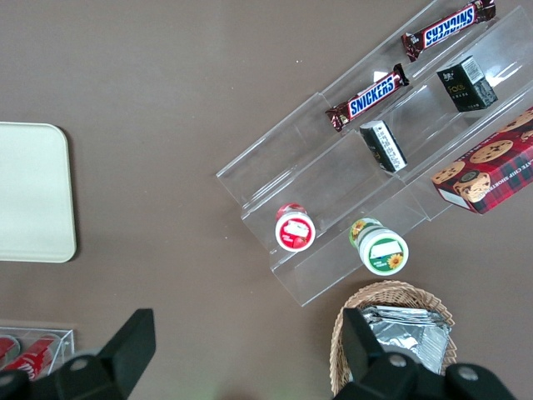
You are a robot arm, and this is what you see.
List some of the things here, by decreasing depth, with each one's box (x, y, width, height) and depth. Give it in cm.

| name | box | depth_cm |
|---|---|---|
| wicker basket | [330, 281, 126, 114] | 62.4 |
| clear plastic bin | [218, 0, 315, 305] | 59.1 |
| silver foil package | [361, 306, 90, 68] | 58.3 |
| chocolate bar | [326, 64, 83, 68] | 50.7 |
| chocolate bar | [360, 121, 46, 51] | 43.3 |
| white round container | [276, 203, 40, 49] | 40.3 |
| white round container | [350, 218, 59, 58] | 36.9 |

